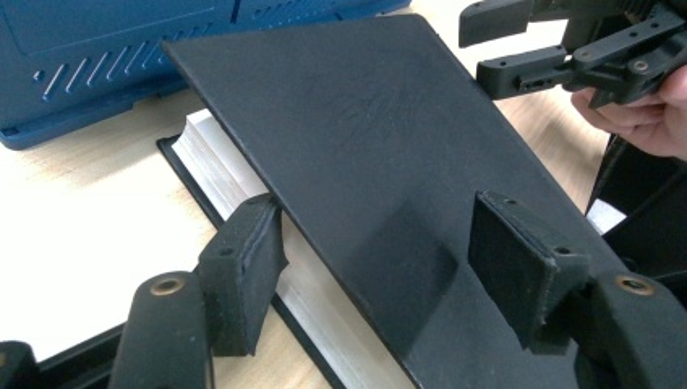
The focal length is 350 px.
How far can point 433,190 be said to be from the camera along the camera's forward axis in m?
0.12

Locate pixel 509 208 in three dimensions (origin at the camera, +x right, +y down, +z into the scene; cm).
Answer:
(4.0, 0.3, 8.4)

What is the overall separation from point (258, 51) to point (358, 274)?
0.228ft

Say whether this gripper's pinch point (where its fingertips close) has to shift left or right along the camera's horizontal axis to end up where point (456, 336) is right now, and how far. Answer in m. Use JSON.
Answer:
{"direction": "right", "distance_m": 0.019}

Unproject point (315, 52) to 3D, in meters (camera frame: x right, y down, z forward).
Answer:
(-0.010, -0.048, 0.119)

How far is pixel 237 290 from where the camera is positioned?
0.214 feet

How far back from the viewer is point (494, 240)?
0.09 m

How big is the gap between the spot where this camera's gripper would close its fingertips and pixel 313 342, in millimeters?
49

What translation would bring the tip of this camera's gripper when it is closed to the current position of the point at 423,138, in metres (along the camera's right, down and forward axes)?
(0.020, -0.029, 0.019)

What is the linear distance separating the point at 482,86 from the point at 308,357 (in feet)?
0.51

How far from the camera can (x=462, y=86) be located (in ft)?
0.58

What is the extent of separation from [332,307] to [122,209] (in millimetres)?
79

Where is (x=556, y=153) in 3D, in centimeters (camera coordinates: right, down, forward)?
(16.5, -3.2, 27.1)

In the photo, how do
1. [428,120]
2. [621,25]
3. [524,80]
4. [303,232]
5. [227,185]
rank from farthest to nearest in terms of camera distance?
[621,25] > [524,80] > [428,120] > [227,185] > [303,232]

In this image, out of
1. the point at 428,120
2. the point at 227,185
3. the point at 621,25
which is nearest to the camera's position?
the point at 227,185

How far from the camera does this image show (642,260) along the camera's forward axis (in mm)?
403

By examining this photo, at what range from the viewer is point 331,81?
0.378 ft

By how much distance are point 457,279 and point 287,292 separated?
0.05 metres

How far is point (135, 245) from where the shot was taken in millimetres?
115

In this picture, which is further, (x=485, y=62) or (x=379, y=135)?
(x=485, y=62)

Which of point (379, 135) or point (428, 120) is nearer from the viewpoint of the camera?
point (379, 135)

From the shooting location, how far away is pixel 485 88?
18.3 centimetres

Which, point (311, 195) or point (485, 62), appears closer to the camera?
point (311, 195)

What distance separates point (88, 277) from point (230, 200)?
50mm

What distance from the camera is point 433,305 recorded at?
0.297 feet

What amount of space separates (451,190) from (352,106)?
45mm

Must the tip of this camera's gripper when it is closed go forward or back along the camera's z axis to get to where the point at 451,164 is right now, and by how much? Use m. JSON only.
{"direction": "forward", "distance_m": 0.021}
